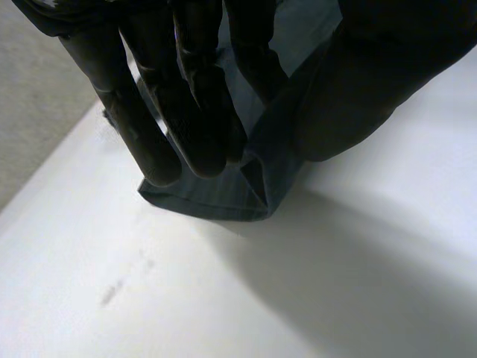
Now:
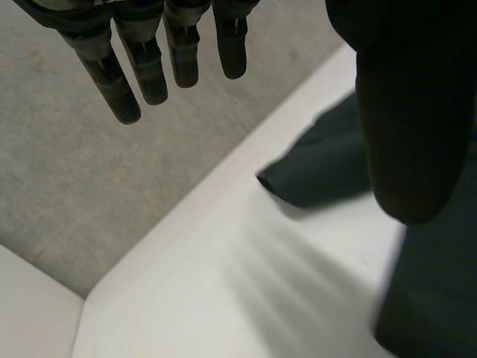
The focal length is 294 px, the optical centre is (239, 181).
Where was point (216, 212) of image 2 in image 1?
[93, 143]
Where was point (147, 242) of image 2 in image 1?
[32, 182]
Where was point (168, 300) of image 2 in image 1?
[51, 223]
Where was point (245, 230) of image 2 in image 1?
[114, 152]
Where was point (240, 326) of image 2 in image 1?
[103, 223]
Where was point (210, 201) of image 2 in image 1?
[89, 133]
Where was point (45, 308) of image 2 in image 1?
out of view
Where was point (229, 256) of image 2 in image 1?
[100, 176]
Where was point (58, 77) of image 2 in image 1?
out of view
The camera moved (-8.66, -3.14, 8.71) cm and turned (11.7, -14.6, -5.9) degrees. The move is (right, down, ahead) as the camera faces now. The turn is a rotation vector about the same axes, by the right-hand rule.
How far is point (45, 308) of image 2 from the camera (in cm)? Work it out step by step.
Match in image 1: out of view, so can't triangulate
Depth by eye ≈ 54.2 cm
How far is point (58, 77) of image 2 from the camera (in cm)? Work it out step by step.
Match in image 1: out of view, so can't triangulate
Depth by eye ≈ 58.1 cm
